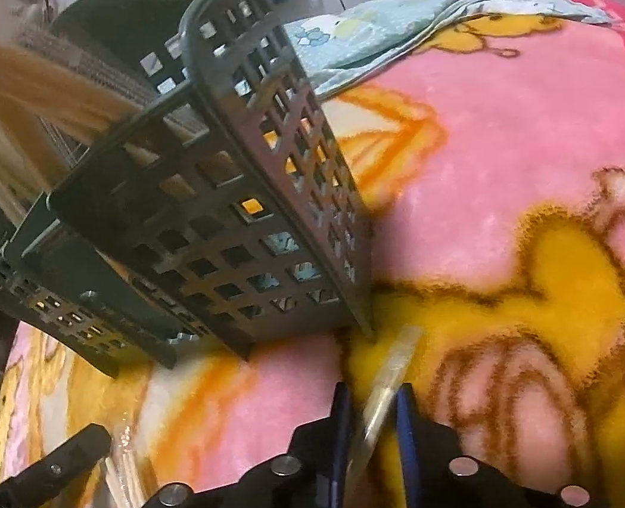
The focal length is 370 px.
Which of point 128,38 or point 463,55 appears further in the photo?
point 463,55

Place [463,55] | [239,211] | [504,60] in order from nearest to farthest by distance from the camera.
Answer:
1. [239,211]
2. [504,60]
3. [463,55]

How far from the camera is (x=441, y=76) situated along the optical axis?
22.8 cm

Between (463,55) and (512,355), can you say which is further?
(463,55)

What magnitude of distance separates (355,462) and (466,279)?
0.255 ft

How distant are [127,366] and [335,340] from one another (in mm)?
139

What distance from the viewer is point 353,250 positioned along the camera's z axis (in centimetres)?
13.4

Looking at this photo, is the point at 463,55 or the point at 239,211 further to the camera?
the point at 463,55

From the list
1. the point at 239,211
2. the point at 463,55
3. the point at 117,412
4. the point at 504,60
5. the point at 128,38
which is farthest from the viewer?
the point at 463,55

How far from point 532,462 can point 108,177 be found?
14.3cm

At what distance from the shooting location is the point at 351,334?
138mm

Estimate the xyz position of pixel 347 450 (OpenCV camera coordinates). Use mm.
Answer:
(8, 51, 85)

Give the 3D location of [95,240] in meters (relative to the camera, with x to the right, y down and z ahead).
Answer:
(-0.068, -0.006, 0.100)

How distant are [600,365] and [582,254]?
44 millimetres

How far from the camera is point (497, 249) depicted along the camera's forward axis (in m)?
0.13

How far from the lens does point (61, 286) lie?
12.4 cm

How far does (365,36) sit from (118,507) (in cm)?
38.2

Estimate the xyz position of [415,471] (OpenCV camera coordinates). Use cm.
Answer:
(2.3, 5.0, 7.1)

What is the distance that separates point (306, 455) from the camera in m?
0.08

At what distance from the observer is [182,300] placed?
12.7cm

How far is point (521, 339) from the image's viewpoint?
0.10m

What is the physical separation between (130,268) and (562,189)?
17.0 cm

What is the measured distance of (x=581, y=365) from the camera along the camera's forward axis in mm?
90
